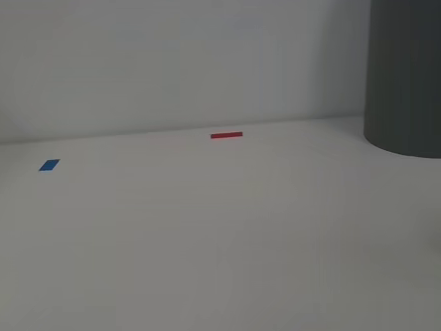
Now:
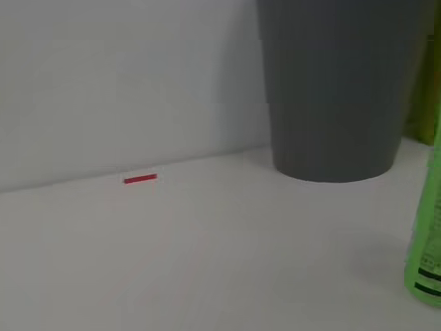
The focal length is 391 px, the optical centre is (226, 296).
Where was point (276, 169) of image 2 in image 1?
[365, 139]
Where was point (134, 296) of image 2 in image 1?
[209, 242]
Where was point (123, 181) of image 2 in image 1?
[209, 136]
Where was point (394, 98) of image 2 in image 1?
out of view
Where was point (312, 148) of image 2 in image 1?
[408, 119]
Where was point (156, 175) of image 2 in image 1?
[242, 133]
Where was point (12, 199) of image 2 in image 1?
[107, 142]
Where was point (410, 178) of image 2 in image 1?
out of view
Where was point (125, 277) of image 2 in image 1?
[203, 224]
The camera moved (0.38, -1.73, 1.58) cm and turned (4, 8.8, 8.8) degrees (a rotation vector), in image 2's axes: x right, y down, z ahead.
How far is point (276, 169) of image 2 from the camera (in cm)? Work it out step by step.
In image 1: (365, 139)
Lens distortion: small
Without the rotation = (365, 139) rotated by (-4, -8.8, -8.8) degrees = (276, 161)
Parallax in y = 161 - 169 = -8 px, too small to triangulate
Depth ≈ 52.1 cm
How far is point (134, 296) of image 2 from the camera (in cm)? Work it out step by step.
In image 1: (209, 242)
Lens distortion: small
Without the rotation = (209, 242) rotated by (-4, -8.8, -8.8) degrees = (142, 277)
Parallax in y = 277 - 296 = -19 px
Pixels from centre = 277 - 296 = -19 px
Depth = (focal length · move down - pixels from centre · move ahead) / parallax = (391 · (-1.73) - (-19) · 1.58) / (-19) = (-676.43 - (-30.02)) / (-19) = -646.41 / (-19) = 34.0 cm
